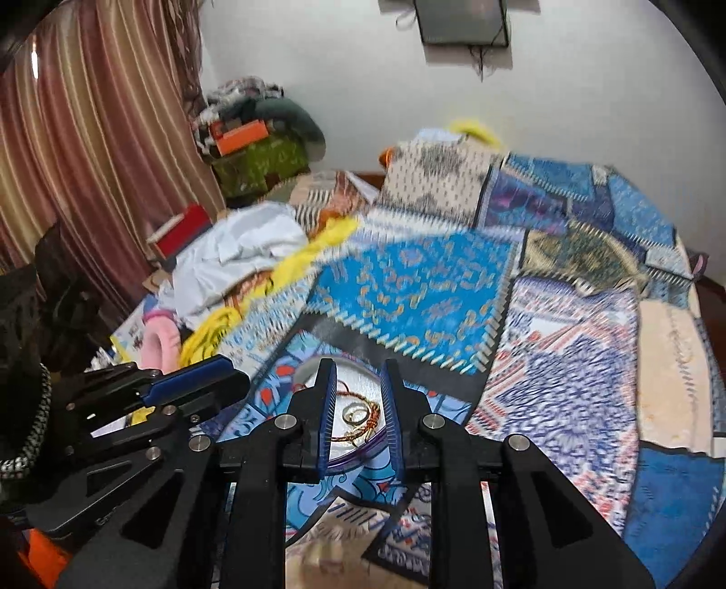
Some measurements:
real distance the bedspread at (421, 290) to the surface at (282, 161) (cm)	148.0
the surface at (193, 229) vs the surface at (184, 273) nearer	surface at (184, 273)
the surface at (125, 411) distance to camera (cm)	11.1
